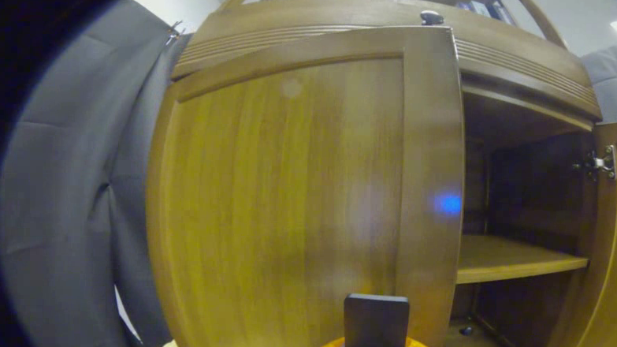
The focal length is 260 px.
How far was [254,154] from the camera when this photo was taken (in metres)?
0.215

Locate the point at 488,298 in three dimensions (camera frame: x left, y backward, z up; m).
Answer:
(-0.432, -0.426, -0.339)

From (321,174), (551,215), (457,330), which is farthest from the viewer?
(457,330)

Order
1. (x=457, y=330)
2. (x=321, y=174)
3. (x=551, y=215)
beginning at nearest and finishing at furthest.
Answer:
(x=321, y=174)
(x=551, y=215)
(x=457, y=330)

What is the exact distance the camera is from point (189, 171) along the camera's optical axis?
0.247m

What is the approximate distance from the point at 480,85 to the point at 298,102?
0.207 metres

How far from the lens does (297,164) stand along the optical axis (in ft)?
0.646

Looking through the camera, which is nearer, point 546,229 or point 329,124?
point 329,124

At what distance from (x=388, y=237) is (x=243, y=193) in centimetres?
12.8

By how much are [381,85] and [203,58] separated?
22.0 centimetres

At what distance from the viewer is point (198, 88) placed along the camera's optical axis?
0.259 meters

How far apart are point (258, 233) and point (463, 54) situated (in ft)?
1.006

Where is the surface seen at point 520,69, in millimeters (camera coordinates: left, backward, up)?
(-244, -208, 172)

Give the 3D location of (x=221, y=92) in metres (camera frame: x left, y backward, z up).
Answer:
(0.095, -0.243, 0.098)

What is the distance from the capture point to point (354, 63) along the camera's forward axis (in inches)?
7.49

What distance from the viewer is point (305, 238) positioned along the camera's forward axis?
186mm

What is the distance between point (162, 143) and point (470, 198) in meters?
0.684

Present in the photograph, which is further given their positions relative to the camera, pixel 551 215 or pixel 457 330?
pixel 457 330

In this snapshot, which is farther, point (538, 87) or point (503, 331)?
point (503, 331)

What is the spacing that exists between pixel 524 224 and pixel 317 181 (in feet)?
1.518

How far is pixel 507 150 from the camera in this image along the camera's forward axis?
1.554 ft

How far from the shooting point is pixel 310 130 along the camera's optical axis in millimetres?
197

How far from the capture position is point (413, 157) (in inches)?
6.34
